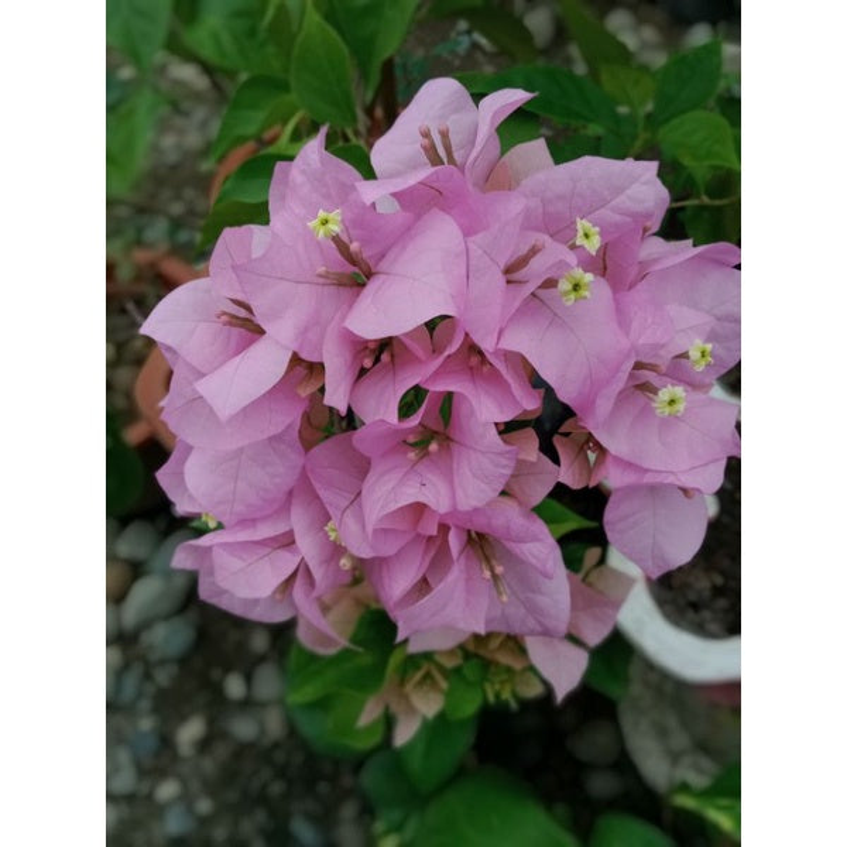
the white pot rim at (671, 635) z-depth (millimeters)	590
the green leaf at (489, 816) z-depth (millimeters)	638
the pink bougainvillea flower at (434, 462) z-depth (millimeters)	429
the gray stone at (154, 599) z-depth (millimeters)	726
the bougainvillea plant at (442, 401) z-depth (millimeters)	440
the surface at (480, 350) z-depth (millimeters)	416
